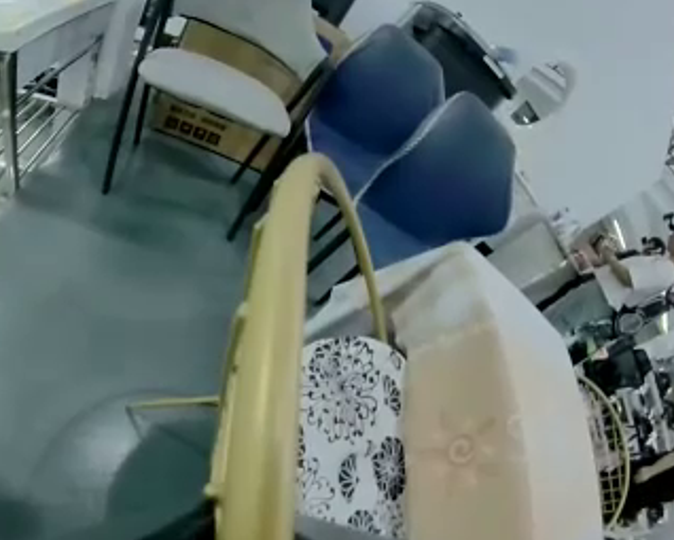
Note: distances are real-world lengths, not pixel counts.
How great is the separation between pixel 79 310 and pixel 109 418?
11.64 inches

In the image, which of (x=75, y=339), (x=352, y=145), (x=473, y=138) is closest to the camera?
(x=75, y=339)

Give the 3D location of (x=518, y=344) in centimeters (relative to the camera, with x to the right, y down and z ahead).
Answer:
(26.0, 9.2, 45.1)

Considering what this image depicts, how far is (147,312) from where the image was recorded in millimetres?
740

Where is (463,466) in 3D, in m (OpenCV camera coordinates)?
(0.173, 0.231, 0.365)

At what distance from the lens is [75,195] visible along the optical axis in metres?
0.79

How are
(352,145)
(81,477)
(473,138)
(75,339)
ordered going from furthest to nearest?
(352,145) → (473,138) → (75,339) → (81,477)

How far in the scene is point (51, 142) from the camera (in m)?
0.85

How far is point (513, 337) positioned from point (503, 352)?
2.47 inches

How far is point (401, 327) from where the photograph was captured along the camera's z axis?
1.746 ft

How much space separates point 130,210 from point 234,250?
36.8 cm

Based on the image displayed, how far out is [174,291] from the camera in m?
0.83

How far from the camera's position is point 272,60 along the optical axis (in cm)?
98.7

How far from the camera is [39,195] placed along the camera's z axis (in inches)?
27.89

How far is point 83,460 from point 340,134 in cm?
116.5

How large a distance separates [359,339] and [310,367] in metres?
0.08

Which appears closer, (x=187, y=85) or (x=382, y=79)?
(x=187, y=85)

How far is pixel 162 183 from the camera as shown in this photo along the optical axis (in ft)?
3.38

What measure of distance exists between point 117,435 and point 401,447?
59.6cm

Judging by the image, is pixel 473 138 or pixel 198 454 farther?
pixel 473 138

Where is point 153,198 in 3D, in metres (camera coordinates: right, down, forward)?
(-0.591, -0.271, 0.970)

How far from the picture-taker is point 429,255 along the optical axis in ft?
1.77

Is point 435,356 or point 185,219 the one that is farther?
point 185,219
